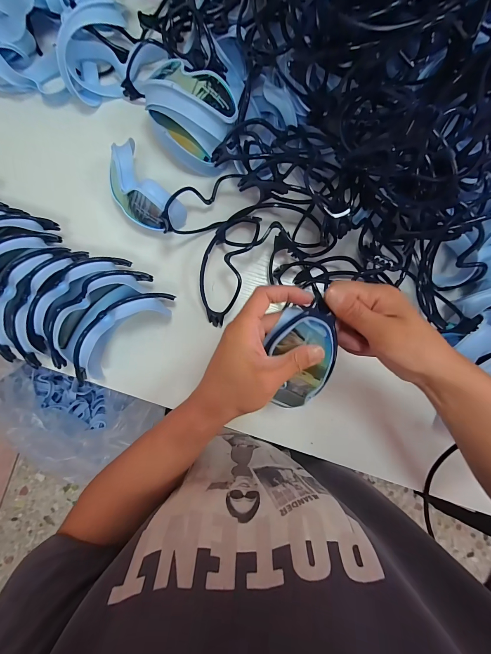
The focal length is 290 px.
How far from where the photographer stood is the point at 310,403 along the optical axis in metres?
0.39

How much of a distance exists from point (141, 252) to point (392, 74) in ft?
1.18

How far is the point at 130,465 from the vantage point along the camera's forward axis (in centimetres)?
26.3

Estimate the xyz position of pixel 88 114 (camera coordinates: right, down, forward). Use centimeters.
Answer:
(-22.6, -30.7, 41.4)

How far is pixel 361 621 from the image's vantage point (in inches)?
6.19

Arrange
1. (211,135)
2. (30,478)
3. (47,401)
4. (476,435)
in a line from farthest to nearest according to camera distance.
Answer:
(30,478) → (47,401) → (211,135) → (476,435)

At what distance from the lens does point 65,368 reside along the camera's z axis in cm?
36.2

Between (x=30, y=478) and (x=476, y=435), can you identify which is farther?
(x=30, y=478)

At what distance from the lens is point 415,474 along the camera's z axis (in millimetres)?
374

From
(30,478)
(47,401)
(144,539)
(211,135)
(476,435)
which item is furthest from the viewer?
(30,478)

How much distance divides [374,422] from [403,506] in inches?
41.03

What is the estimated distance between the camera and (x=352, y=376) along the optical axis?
39.1cm

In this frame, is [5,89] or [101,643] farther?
[5,89]

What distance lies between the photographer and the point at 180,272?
15.81 inches

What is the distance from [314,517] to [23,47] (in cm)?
66.0

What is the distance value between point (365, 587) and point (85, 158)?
54.6 centimetres

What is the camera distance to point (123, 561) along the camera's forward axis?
203mm

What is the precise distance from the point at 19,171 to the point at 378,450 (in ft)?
2.04

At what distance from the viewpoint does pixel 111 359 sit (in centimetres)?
38.1

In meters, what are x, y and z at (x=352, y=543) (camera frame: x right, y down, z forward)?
(0.073, 0.148, 0.196)

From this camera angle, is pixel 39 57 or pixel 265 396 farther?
pixel 39 57

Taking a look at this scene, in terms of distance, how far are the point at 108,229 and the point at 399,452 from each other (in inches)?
19.43

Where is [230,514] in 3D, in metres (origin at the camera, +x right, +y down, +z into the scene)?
(-0.011, 0.146, 0.224)
